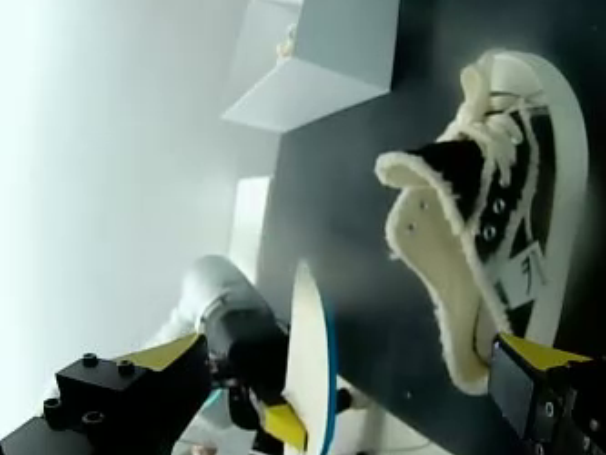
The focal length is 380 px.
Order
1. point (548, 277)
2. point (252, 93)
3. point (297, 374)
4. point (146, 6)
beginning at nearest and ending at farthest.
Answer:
point (548, 277)
point (297, 374)
point (252, 93)
point (146, 6)

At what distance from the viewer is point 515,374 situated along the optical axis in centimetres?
8.3

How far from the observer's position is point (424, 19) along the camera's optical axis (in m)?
0.41

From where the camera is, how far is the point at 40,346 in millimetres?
1331

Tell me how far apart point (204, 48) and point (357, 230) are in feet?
4.35

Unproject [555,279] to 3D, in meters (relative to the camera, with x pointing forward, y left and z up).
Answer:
(0.212, -0.164, -0.037)

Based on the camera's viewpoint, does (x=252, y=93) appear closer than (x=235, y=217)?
Yes

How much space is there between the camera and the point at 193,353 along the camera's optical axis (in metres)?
0.11

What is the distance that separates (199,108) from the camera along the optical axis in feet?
4.91

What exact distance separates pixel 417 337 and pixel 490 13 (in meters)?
0.34

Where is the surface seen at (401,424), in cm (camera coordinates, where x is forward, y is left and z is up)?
(139.3, -37.7, -81.5)

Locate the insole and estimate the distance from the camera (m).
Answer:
[308,394], 0.237 m

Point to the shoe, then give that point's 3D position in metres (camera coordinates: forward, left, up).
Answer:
(497, 230), at (0.203, -0.112, -0.002)

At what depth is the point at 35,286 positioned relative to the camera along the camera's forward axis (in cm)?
132.2

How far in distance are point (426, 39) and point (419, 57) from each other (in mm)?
25

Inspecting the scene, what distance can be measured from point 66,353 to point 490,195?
173.8 cm

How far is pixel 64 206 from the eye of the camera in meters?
1.35

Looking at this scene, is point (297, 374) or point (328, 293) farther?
point (328, 293)

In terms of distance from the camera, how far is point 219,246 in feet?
5.22
